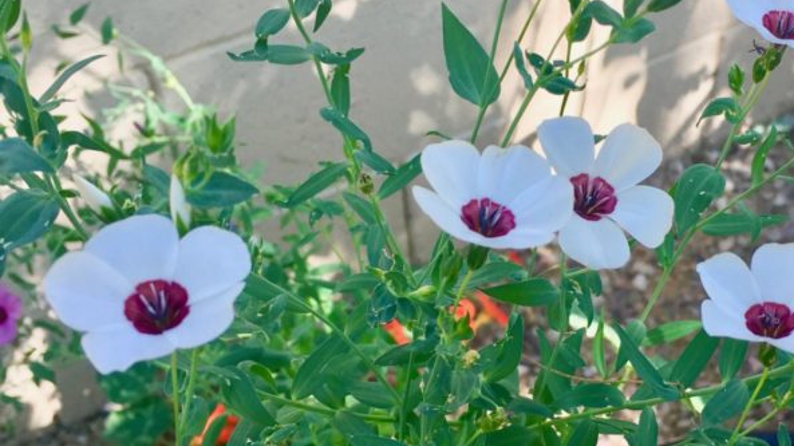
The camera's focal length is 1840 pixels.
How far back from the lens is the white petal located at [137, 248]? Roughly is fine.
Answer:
37 cm
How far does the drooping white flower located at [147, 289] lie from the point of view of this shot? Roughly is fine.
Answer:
37 cm
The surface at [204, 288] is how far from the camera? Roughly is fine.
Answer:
36 cm
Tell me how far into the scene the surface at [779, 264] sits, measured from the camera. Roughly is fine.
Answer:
42 cm
